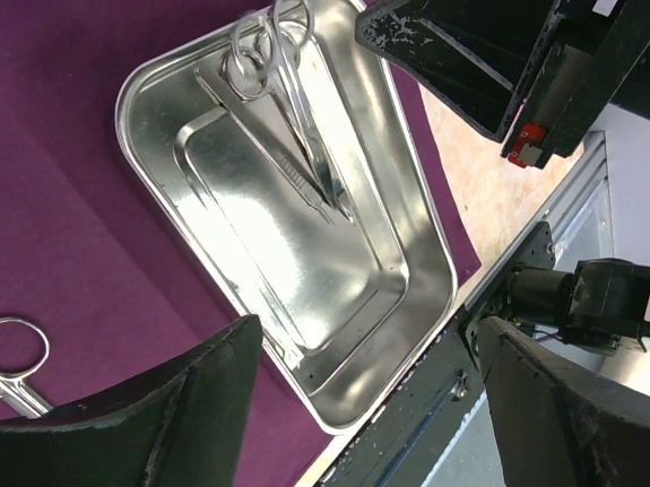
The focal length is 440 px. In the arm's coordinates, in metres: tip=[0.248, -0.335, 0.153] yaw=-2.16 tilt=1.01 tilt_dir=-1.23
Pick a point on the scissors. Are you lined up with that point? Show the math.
Scissors: at (26, 401)
Going straight down, the gripper lands at: (237, 292)
Error right in the image ≈ -0.086 m
Error up in the image ≈ -0.046 m
Image right, in the arm's axes = (cos(yaw), sin(yaw)) = (cos(-2.16), sin(-2.16)) = (-0.556, -0.831)
Image up, in the arm's axes = (-sin(yaw), cos(yaw)) = (0.831, -0.556)
Move = error right * image right + error up * image up = -0.086 * (-0.556, -0.831) + (-0.046) * (0.831, -0.556) = (0.010, 0.097) m
Target = tip + move = (0.248, -0.335) + (0.010, 0.097) = (0.258, -0.238) m
Length of the move = sqrt(0.010^2 + 0.097^2) = 0.098 m
Lined up (within 0.02 m)? 0.098 >= 0.02, so no
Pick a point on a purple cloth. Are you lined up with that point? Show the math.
Purple cloth: at (96, 268)
Going straight down, the gripper lands at: (237, 292)
Error right in the image ≈ -0.054 m
Error up in the image ≈ 0.014 m
Image right, in the arm's axes = (cos(yaw), sin(yaw)) = (cos(-2.16), sin(-2.16)) = (-0.556, -0.831)
Image up, in the arm's axes = (-sin(yaw), cos(yaw)) = (0.831, -0.556)
Move = error right * image right + error up * image up = -0.054 * (-0.556, -0.831) + 0.014 * (0.831, -0.556) = (0.042, 0.037) m
Target = tip + move = (0.248, -0.335) + (0.042, 0.037) = (0.290, -0.298) m
Length of the move = sqrt(0.042^2 + 0.037^2) = 0.056 m
Lined up (within 0.02 m)? 0.056 >= 0.02, so no
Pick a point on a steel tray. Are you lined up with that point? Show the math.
Steel tray: at (351, 298)
Going straight down, the gripper lands at: (237, 292)
Error right in the image ≈ 0.115 m
Error up in the image ≈ -0.024 m
Image right, in the arm's axes = (cos(yaw), sin(yaw)) = (cos(-2.16), sin(-2.16)) = (-0.556, -0.831)
Image up, in the arm's axes = (-sin(yaw), cos(yaw)) = (0.831, -0.556)
Move = error right * image right + error up * image up = 0.115 * (-0.556, -0.831) + (-0.024) * (0.831, -0.556) = (-0.084, -0.082) m
Target = tip + move = (0.248, -0.335) + (-0.084, -0.082) = (0.164, -0.417) m
Length of the move = sqrt((-0.084)^2 + (-0.082)^2) = 0.117 m
Lined up (within 0.02 m)? 0.117 >= 0.02, so no
